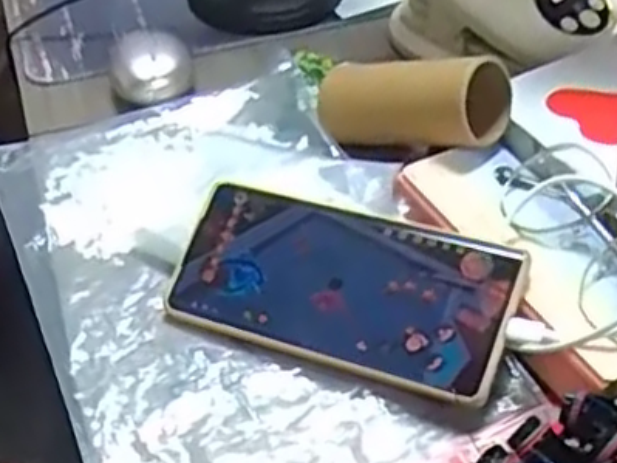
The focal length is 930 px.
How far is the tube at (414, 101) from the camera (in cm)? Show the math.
Endpoints: (318, 101), (511, 101)
Actual size ~ 10.1 cm
Apparent size = 511 - 318 = 193 px
Depth = focal length * actual size / apparent size = 930 * 10.1 / 193 = 48.7 cm
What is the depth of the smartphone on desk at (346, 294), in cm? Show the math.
Endpoints: (191, 238), (506, 333)
Actual size ~ 15.4 cm
Apparent size = sqrt((506 - 191)**2 + (333 - 238)**2) = 329 px
Depth = focal length * actual size / apparent size = 930 * 15.4 / 329 = 43.5 cm
